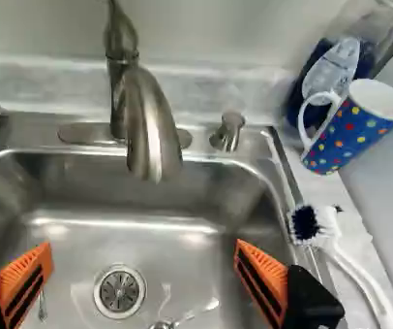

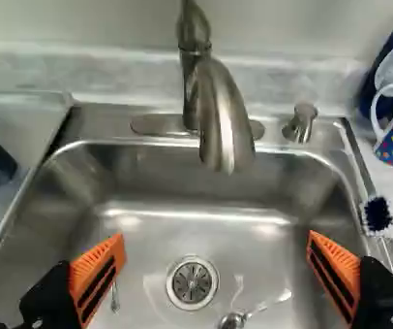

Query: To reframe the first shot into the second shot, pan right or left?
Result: left
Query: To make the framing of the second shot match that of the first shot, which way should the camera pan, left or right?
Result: right
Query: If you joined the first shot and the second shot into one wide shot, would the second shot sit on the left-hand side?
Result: yes
